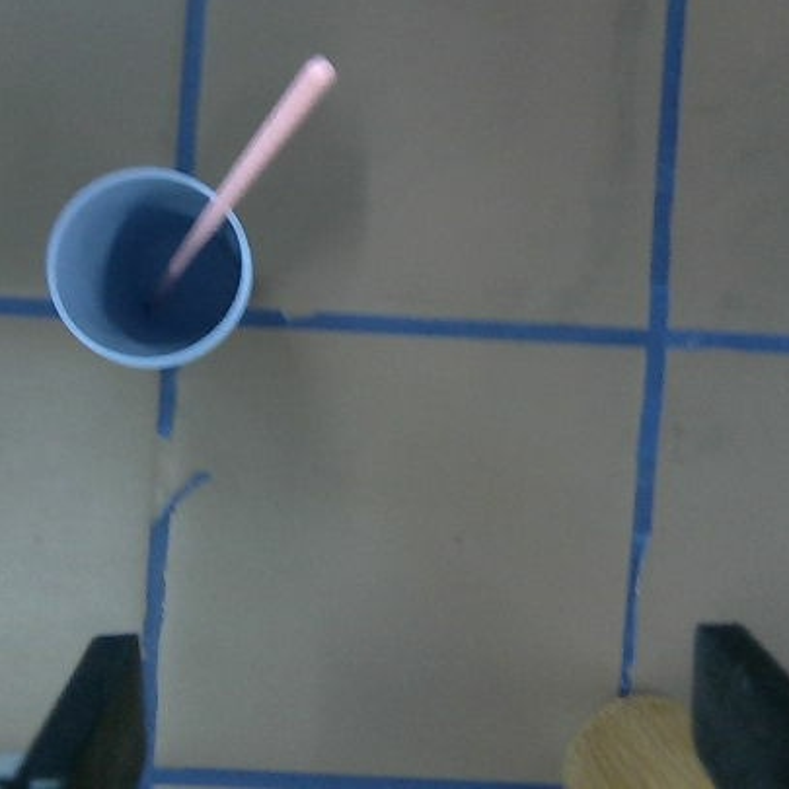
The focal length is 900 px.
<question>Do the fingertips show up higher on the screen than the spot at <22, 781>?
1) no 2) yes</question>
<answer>2</answer>
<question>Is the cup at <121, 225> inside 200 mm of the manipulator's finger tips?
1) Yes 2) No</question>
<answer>2</answer>
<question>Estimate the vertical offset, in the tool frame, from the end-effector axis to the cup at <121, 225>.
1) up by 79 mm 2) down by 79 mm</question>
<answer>1</answer>
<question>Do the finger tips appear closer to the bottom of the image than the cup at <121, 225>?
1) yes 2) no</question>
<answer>1</answer>
